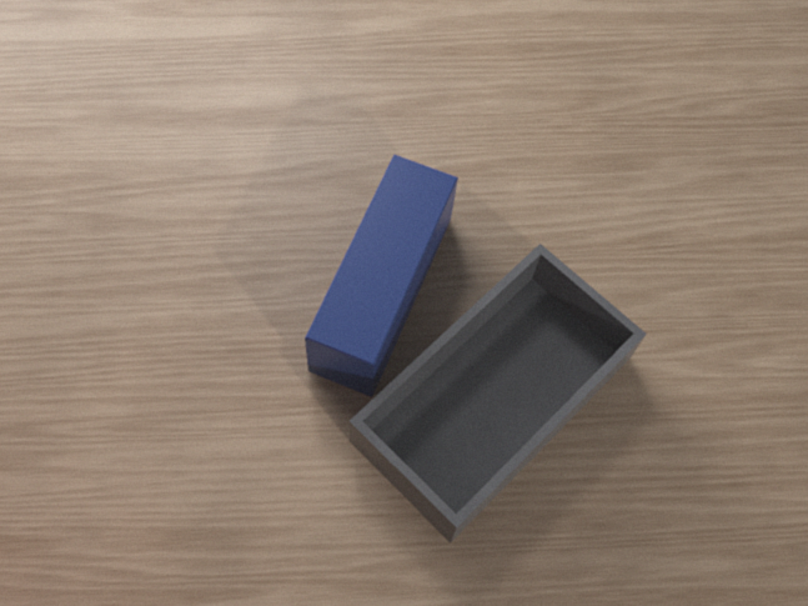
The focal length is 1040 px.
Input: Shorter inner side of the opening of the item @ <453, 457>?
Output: roughly 6.3 centimeters
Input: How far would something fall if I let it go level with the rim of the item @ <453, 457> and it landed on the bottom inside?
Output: roughly 3.0 centimeters
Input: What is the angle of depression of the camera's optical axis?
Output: roughly 66 degrees
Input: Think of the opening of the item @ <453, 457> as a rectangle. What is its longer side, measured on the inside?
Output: roughly 13.0 centimeters
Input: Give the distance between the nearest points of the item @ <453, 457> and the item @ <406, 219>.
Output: roughly 0.9 centimeters
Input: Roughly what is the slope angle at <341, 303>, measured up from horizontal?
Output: roughly 0 degrees
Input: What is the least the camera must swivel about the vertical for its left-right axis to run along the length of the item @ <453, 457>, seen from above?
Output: roughly 45 degrees
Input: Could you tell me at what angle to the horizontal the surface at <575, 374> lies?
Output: roughly 0 degrees
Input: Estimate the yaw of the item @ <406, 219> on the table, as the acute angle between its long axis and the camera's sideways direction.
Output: roughly 68 degrees
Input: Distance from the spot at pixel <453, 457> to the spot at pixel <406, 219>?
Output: roughly 12.4 centimeters
